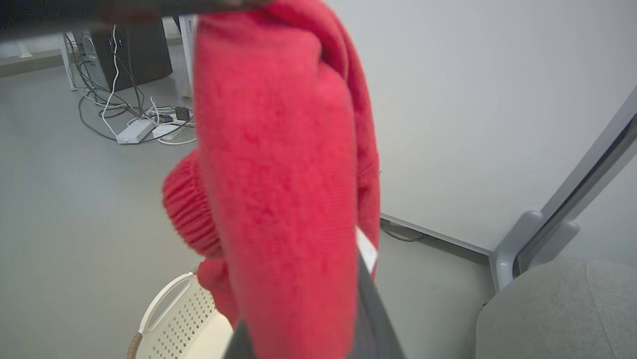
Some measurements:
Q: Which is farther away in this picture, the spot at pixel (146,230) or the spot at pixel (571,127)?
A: The spot at pixel (146,230)
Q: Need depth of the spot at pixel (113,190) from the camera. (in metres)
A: About 0.80 m
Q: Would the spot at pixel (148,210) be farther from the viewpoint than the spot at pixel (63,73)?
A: No
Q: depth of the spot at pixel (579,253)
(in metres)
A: About 0.54 m
